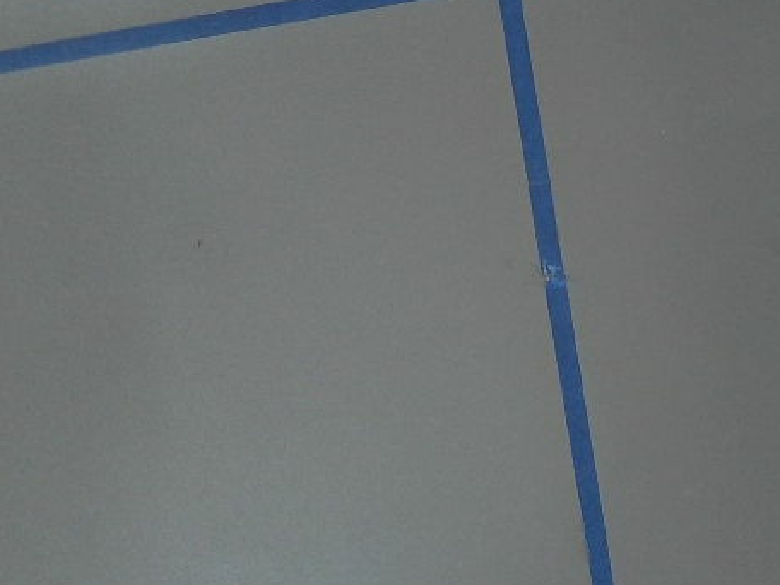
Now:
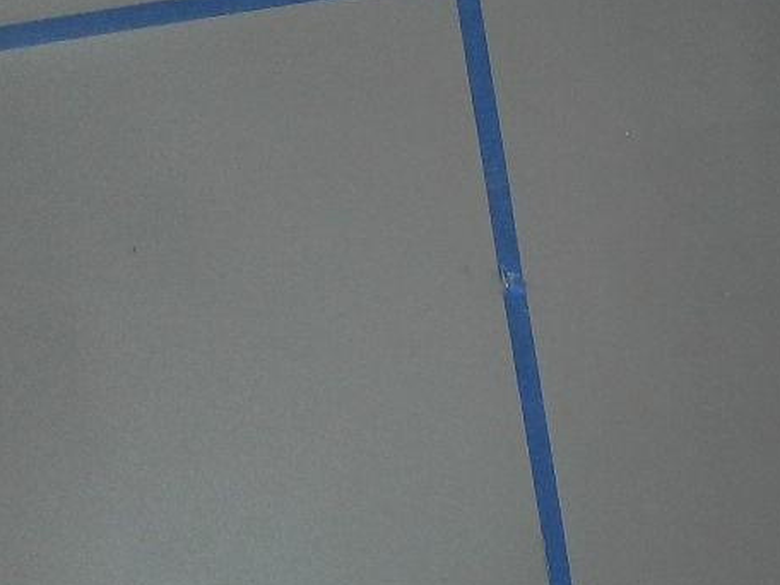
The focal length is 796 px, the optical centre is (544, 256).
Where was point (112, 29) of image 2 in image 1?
[179, 39]
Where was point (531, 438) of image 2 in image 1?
[571, 426]
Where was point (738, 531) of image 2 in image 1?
[773, 518]
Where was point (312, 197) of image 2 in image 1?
[364, 195]
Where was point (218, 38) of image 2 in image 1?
[277, 45]
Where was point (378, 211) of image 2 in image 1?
[426, 207]
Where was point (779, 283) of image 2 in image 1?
out of view
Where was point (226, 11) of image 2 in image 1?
[285, 19]
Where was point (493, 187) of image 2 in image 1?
[535, 184]
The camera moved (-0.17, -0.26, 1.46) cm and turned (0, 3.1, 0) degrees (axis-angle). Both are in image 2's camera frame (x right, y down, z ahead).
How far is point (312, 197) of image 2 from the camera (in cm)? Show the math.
In image 1: (364, 195)
Lens distortion: small
Without the rotation = (364, 195) rotated by (0, -3.1, 0) degrees = (318, 194)
Shift in x = 318 - 312 = 6 px, too small to triangulate
Depth ≈ 34.2 cm
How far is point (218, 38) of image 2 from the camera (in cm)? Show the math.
In image 1: (277, 45)
Lens distortion: small
Without the rotation = (277, 45) rotated by (0, -3.1, 0) degrees = (228, 41)
Shift in x = 228 - 218 = 10 px
Pixels from centre = 228 - 544 = -316 px
Depth = (focal length · move right - pixels from centre · move ahead) / shift = (796 · (-0.17) - (-316) · 1.46) / 10 = (-135.32 - (-461.36)) / 10 = 326.04 / 10 = 32.6 cm
